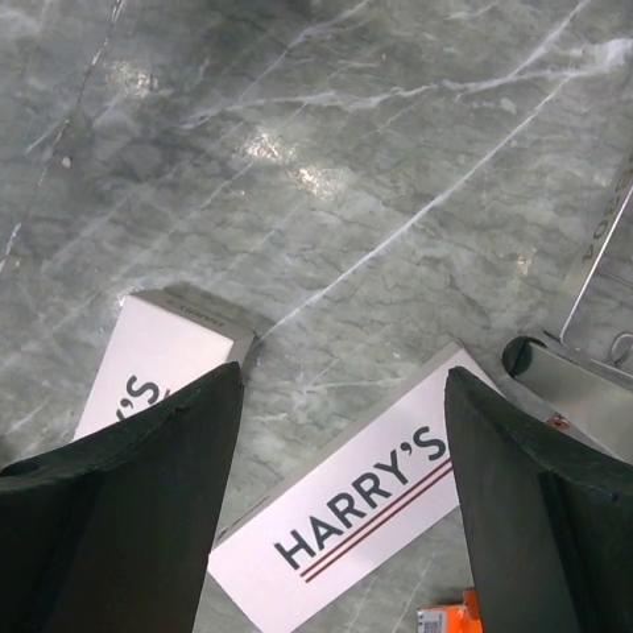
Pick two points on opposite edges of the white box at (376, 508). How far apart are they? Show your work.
True size: about 5.9 cm
Edges: (326, 447), (406, 544)
Size in pixels = sqrt((406 - 326)^2 + (544 - 447)^2) = 126 px
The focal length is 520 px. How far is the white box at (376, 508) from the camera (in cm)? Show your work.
Depth = focal length * true size / size in pixels = 520 * 5.9 / 126 = 24.3 cm
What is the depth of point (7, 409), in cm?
28.9
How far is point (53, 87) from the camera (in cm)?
27.0
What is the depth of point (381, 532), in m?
0.24
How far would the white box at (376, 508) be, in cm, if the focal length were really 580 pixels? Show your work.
Depth = focal length * true size / size in pixels = 580 * 5.9 / 126 = 27.2 cm
